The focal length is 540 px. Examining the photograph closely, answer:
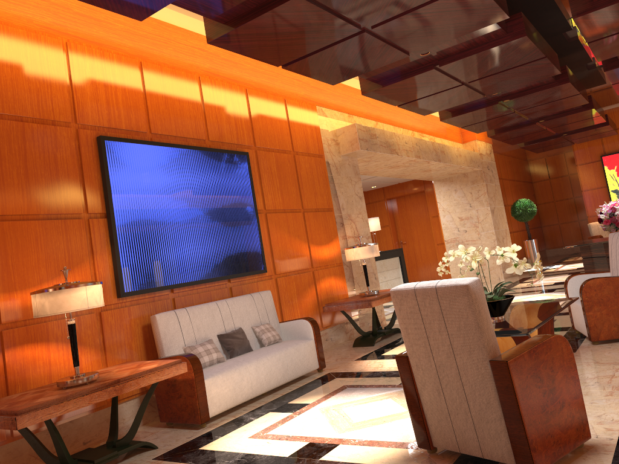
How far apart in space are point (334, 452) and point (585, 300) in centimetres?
294

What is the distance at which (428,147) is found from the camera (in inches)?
416

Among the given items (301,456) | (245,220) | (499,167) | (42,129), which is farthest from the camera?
(499,167)

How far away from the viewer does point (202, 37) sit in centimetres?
626

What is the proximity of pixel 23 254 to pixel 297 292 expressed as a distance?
3437 millimetres

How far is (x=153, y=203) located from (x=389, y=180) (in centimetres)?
960

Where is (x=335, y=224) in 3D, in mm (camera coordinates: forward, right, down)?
(7816, 384, 202)

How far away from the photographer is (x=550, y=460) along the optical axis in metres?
2.51

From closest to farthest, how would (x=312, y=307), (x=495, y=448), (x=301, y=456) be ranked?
(x=495, y=448), (x=301, y=456), (x=312, y=307)

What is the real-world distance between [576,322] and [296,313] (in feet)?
10.2

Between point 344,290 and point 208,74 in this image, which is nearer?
point 208,74

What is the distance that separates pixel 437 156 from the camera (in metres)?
10.9

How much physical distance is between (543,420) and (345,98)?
696 centimetres

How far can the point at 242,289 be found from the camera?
19.6ft

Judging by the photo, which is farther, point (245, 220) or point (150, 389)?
point (245, 220)

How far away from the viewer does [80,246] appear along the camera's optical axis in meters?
4.48

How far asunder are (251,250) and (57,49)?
281 centimetres

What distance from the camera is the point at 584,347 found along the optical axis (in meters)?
4.87

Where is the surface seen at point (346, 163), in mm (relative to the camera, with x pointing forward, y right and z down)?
(8494, 580, -748)

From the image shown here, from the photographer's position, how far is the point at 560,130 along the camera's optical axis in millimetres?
12786

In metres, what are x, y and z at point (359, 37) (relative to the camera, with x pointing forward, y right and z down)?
(5.32, 0.50, -1.72)

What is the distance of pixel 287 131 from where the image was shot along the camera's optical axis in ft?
23.8

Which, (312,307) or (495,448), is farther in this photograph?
(312,307)
